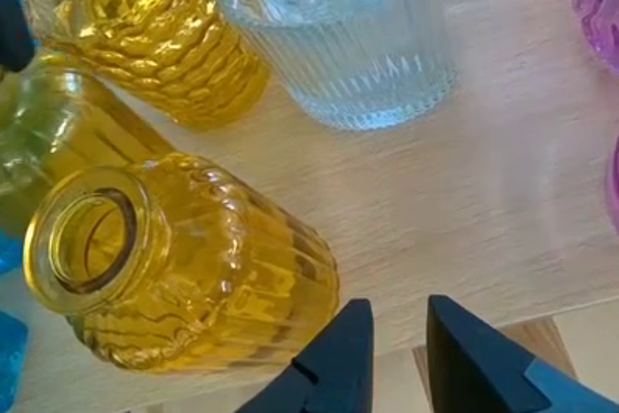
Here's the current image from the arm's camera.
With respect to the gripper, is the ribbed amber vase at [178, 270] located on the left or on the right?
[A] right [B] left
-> B
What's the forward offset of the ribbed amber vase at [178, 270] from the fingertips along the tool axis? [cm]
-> 1.2 centimeters
